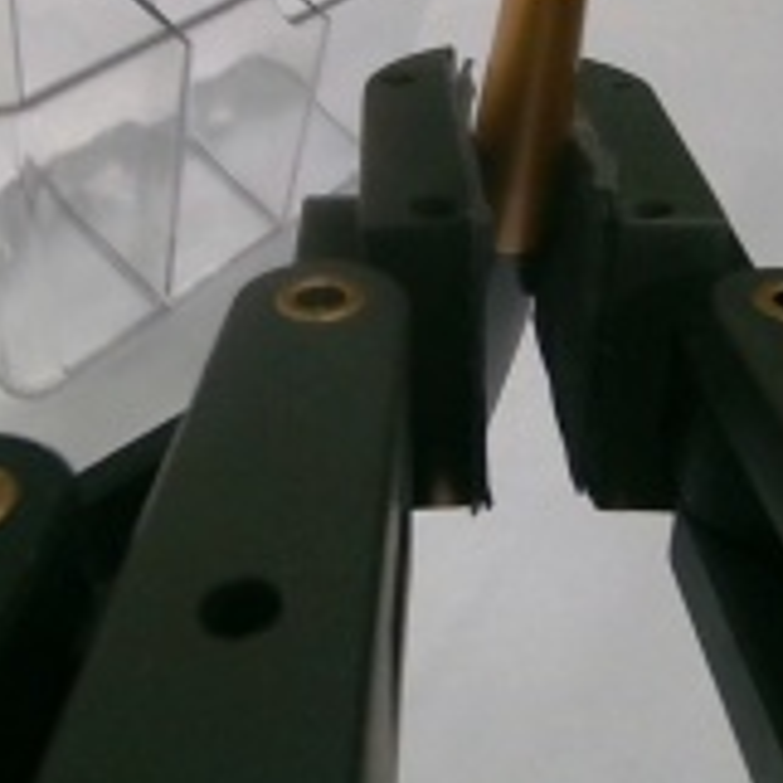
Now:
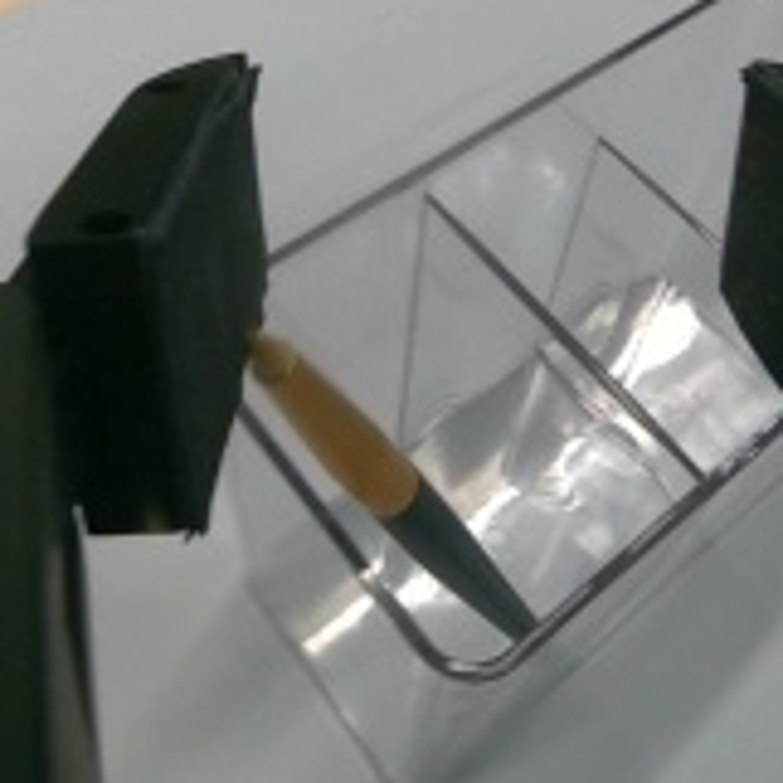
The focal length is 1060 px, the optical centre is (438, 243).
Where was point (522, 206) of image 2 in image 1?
out of view
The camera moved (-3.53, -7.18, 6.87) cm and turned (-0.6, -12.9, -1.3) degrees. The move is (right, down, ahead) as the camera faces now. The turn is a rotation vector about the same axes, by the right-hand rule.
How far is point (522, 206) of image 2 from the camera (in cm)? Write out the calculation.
Match in image 1: out of view, so can't triangulate
Depth by eye ≈ 18.2 cm
